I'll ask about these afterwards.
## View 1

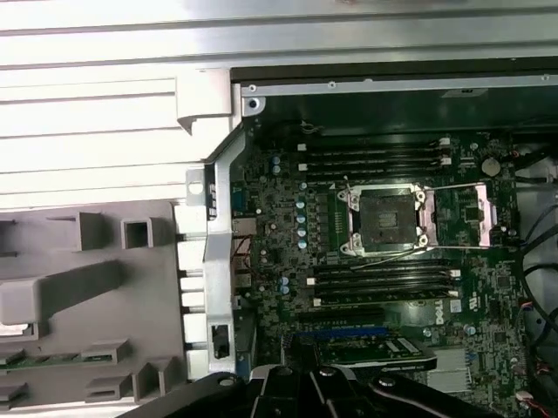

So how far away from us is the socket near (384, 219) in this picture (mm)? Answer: 362 millimetres
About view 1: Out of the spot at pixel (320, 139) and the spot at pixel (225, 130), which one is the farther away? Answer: the spot at pixel (320, 139)
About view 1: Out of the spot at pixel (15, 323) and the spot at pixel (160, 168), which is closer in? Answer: the spot at pixel (15, 323)
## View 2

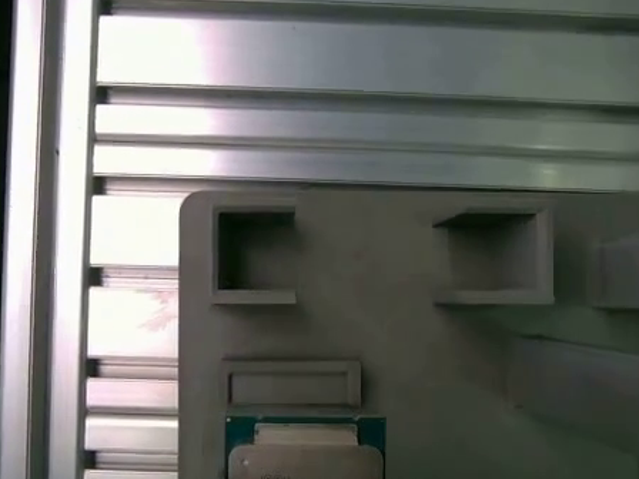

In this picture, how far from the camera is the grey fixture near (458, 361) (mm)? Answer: 244 millimetres
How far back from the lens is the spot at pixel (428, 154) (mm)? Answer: 258 millimetres
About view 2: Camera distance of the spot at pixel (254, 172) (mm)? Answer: 249 millimetres
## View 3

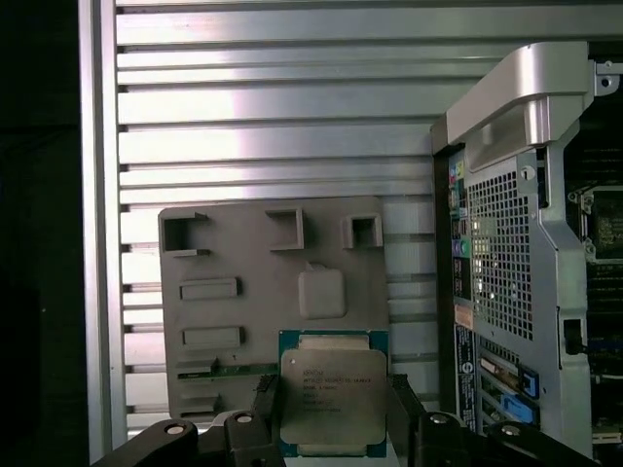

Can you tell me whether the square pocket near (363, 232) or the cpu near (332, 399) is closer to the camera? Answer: the cpu
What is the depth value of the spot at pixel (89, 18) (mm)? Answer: 381 millimetres
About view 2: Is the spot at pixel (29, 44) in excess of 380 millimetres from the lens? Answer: no
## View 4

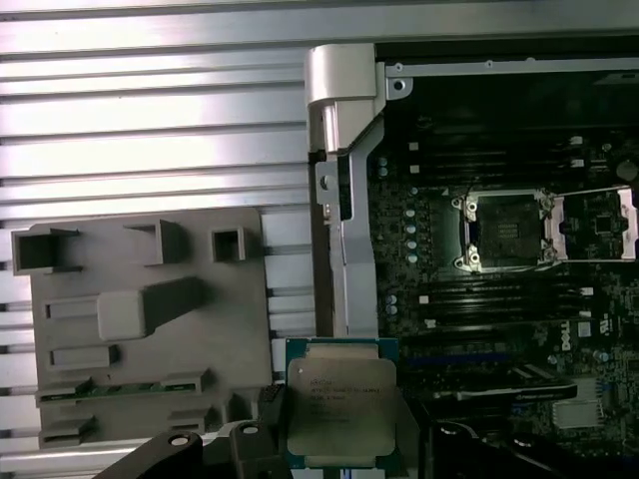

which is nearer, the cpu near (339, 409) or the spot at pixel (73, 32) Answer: the cpu near (339, 409)
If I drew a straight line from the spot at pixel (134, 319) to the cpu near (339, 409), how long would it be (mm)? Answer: 141 millimetres
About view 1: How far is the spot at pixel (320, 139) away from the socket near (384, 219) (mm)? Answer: 107 millimetres
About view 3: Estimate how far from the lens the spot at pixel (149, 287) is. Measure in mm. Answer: 380 millimetres
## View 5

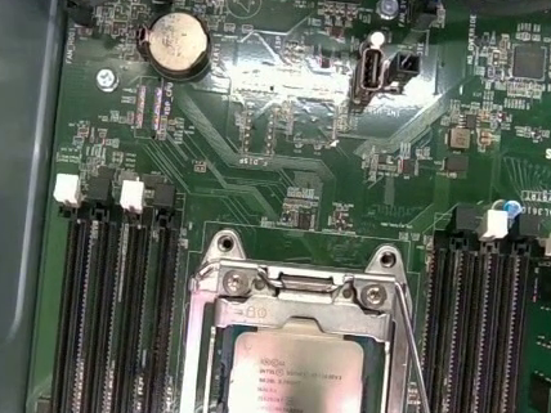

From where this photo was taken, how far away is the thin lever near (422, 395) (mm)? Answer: 173 millimetres
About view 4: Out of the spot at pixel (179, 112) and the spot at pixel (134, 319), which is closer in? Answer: the spot at pixel (134, 319)
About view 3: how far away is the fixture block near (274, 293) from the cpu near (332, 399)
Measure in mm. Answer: 226 millimetres
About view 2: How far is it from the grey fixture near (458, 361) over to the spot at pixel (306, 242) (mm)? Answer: 83 millimetres
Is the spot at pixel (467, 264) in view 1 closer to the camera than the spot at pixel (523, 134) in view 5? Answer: no
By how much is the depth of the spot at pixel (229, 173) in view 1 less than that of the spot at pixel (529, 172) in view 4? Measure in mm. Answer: 134 millimetres
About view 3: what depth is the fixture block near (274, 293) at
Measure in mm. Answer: 374 millimetres
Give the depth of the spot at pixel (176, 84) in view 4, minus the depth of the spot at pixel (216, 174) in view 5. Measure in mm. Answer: 200 millimetres
